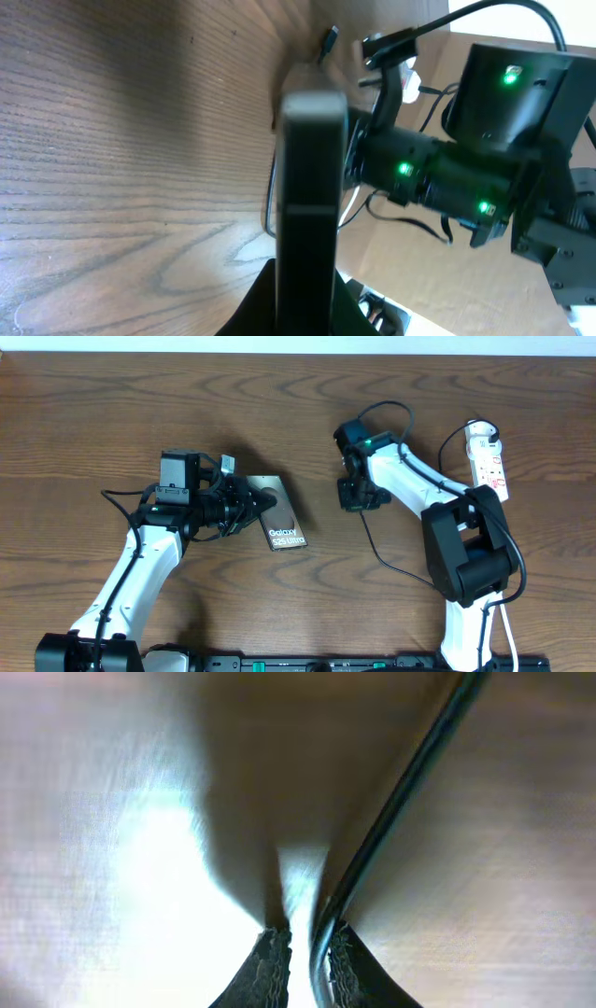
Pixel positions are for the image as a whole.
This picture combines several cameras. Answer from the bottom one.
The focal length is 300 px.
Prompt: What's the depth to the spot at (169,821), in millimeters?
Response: 77 millimeters

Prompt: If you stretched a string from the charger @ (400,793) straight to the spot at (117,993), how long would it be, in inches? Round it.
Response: 5 inches

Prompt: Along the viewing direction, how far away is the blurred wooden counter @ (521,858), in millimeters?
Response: 86 millimeters

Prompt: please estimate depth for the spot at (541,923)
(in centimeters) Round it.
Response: 10 centimeters

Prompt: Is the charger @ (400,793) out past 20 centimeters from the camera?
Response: no

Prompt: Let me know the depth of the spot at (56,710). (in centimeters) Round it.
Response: 6 centimeters

